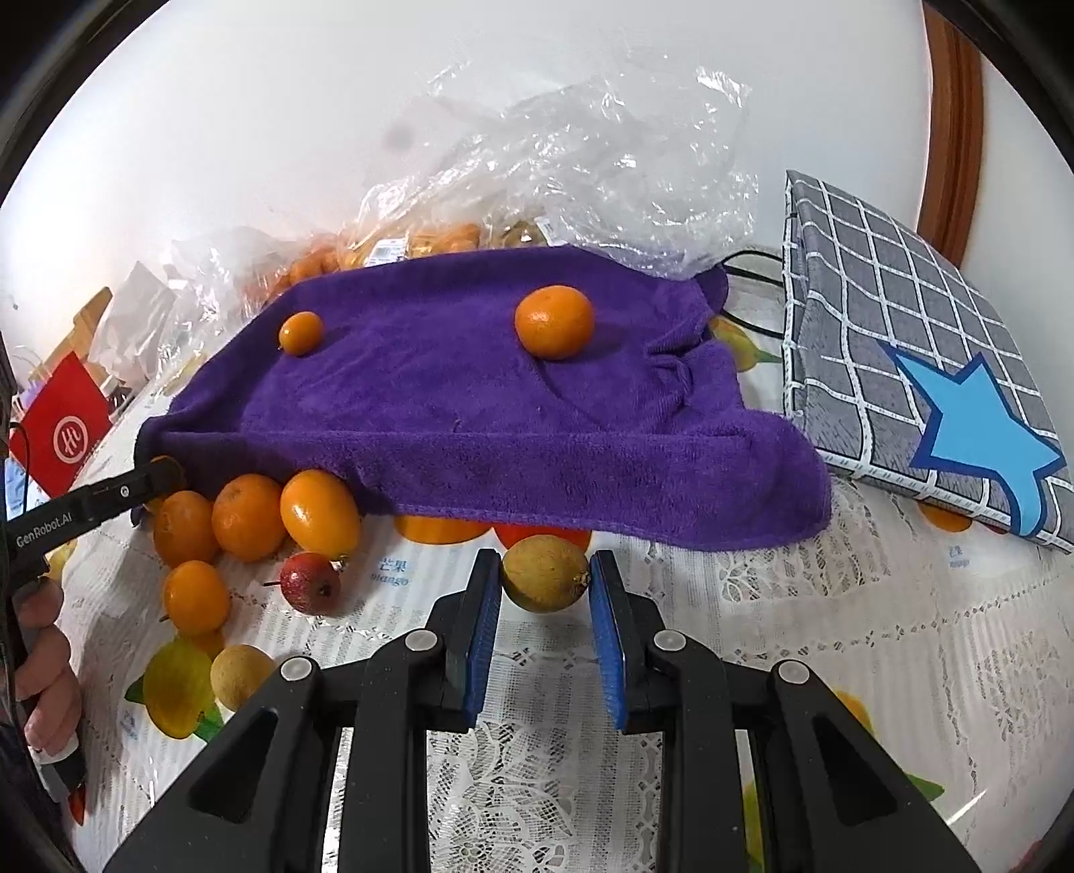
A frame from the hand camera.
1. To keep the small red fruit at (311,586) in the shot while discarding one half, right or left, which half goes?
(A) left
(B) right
(B) right
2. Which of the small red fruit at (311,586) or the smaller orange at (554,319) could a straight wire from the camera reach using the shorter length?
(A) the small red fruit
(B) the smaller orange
(A) the small red fruit
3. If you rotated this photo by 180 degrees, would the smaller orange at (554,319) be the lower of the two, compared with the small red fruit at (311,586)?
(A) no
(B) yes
(B) yes
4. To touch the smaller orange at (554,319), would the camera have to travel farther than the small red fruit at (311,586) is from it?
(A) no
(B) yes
(B) yes
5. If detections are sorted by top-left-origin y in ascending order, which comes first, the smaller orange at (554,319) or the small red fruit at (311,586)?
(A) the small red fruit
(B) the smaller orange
(B) the smaller orange
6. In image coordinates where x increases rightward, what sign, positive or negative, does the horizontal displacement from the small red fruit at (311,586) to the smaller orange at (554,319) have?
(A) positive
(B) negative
(A) positive
